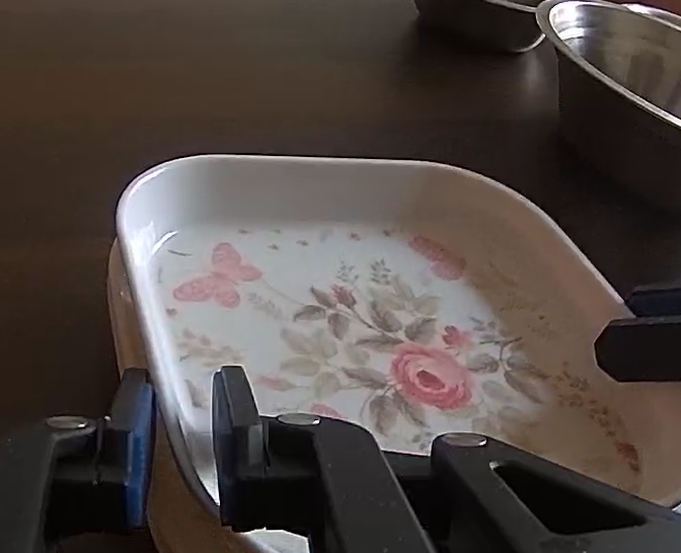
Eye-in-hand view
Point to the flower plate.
(379, 321)
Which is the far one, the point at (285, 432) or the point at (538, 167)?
point at (538, 167)
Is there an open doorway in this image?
Nope
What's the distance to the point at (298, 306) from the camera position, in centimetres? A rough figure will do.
21
